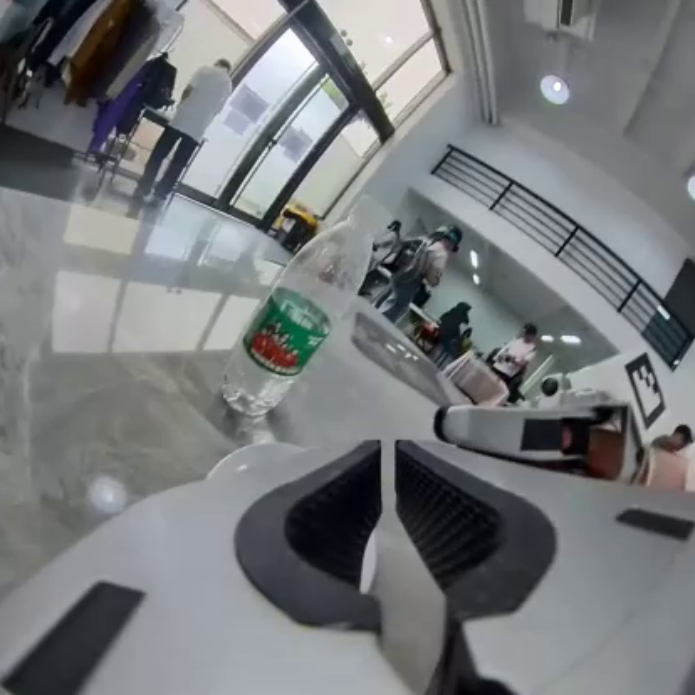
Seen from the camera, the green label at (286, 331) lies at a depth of 19.7 centimetres.
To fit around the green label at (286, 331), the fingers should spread 5.9 centimetres.
